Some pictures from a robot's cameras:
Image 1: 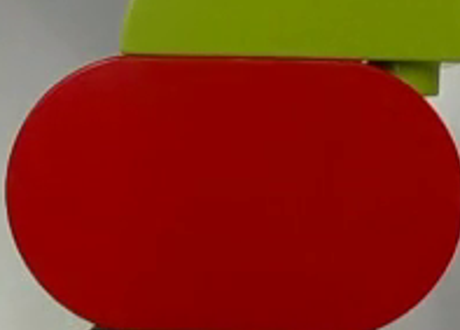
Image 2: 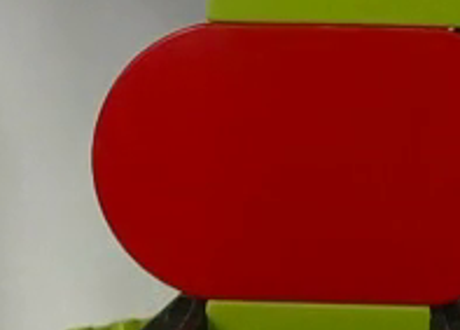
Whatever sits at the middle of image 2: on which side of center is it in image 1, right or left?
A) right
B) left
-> B
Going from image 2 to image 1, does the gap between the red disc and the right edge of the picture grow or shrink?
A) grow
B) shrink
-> A
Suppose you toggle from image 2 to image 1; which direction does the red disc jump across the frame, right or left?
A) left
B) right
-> A
